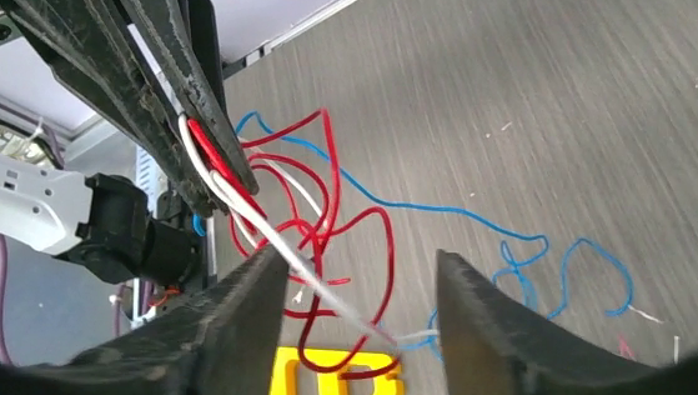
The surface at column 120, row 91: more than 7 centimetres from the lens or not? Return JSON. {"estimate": true}
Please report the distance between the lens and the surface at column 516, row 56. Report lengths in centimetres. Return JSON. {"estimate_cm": 48.4}
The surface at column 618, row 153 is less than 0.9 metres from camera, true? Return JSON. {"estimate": true}
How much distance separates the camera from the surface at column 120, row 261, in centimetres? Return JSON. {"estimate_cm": 51.1}
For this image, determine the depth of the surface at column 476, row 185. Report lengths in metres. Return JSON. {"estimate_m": 0.459}
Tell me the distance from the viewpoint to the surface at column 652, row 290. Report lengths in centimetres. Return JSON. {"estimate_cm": 35.9}
